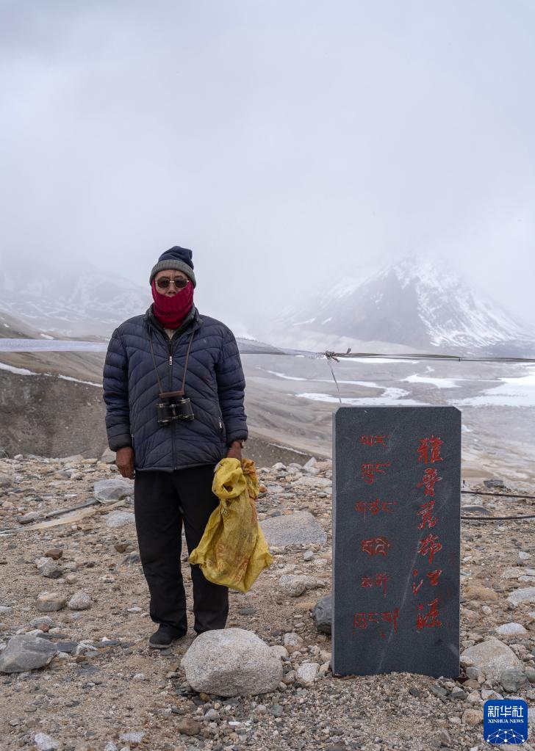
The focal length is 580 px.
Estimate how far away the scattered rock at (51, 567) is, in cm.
378.5
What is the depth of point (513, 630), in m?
2.908
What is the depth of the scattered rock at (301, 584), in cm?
347.2
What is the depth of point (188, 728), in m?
2.121
